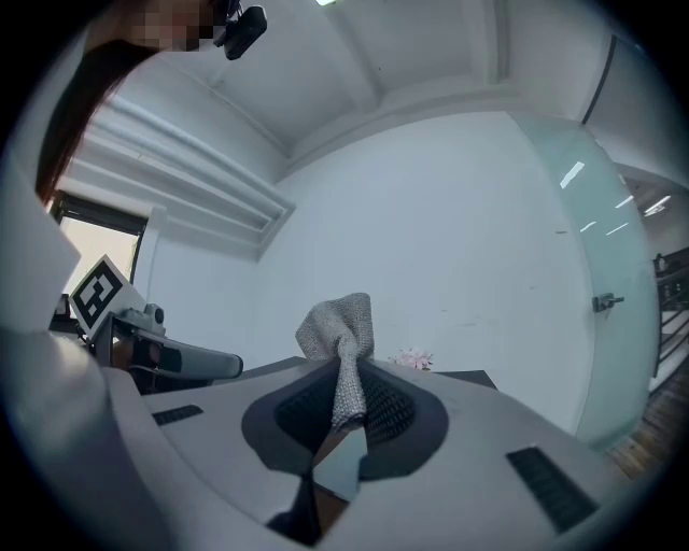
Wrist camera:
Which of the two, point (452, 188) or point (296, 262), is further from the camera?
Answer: Point (296, 262).
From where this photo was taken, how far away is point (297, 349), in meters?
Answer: 1.16 m.
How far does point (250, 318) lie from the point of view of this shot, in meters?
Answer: 1.41 m.
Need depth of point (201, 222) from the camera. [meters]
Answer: 1.10 m.
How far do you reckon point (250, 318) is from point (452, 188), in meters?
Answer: 1.93 m.
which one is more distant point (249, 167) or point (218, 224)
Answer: Point (249, 167).
